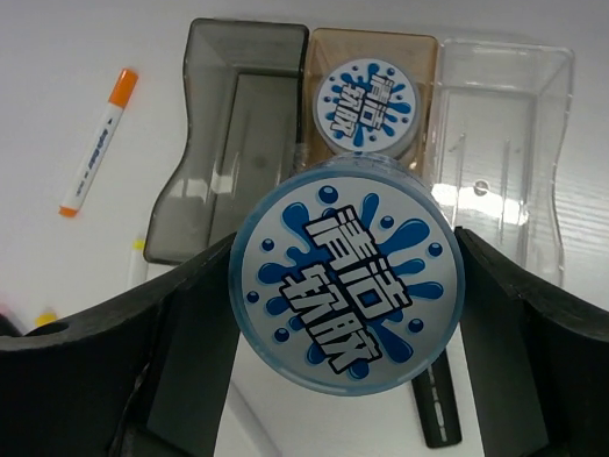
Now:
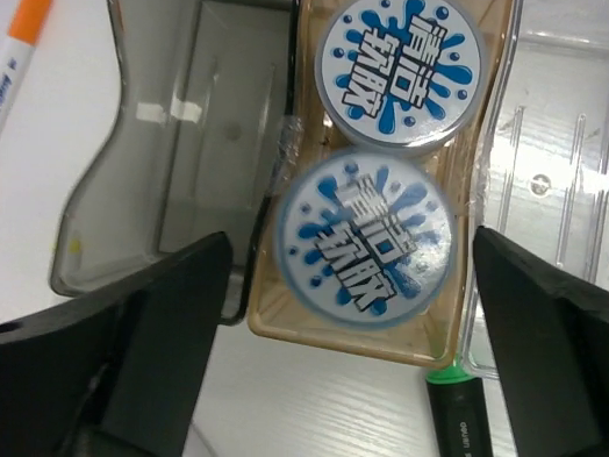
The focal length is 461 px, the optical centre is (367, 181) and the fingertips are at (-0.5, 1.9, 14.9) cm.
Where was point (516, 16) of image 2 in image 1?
[440, 71]
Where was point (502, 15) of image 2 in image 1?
[430, 71]
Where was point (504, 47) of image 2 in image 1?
[434, 90]
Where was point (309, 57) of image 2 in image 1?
[310, 104]
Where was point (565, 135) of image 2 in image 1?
[496, 153]
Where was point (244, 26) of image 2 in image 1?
[267, 89]
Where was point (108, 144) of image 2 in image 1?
[179, 168]
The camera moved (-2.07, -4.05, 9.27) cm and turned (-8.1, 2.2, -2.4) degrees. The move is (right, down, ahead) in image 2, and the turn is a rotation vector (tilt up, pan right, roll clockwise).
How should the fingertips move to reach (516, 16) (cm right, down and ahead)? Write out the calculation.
In image 1: (440, 71)
Lens distortion: small
With the camera's turn undone = (440, 71) rotated by (8.1, -2.2, 2.4) degrees = (431, 3)
Disparity in x = 431 - 516 = -85 px
Pixels from centre = 431 - 367 = 64 px
Depth = (focal length * move right - pixels from centre * move ahead) / disparity = (461 * (-2.07) - 64 * 9.27) / (-85) = (-954.27 - 593.28) / (-85) = -1547.55 / (-85) = 18.2 cm
Right of the camera = (x - centre x) * depth / focal length = (516 - 367) * 18.2 / 461 = 5.9 cm
Down from the camera = (y - centre y) * depth / focal length = (16 - 181) * 18.2 / 461 = -6.5 cm
From the fingertips = (right, down, depth) - fingertips = (5.9, -6.5, 18.2) - (-0.5, 1.9, 14.9) = (6.4, -8.4, 3.3) cm
Would closing now pinch that exact spot? no
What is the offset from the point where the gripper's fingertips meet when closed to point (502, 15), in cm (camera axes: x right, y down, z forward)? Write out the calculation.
In image 1: (430, 71)
Lens distortion: small
With the camera's turn undone = (430, 71) rotated by (8.1, -2.2, 2.4) degrees = (421, 2)
Disparity in x = 421 - 502 = -81 px
Pixels from centre = 421 - 367 = 54 px
Depth = (focal length * move right - pixels from centre * move ahead) / disparity = (461 * (-2.07) - 54 * 9.27) / (-81) = (-954.27 - 500.58) / (-81) = -1454.85 / (-81) = 18.0 cm
Right of the camera = (x - centre x) * depth / focal length = (502 - 367) * 18.0 / 461 = 5.3 cm
Down from the camera = (y - centre y) * depth / focal length = (15 - 181) * 18.0 / 461 = -6.5 cm
From the fingertips = (right, down, depth) - fingertips = (5.3, -6.5, 18.0) - (-0.5, 1.9, 14.9) = (5.8, -8.4, 3.1) cm
Would closing now pinch that exact spot? no
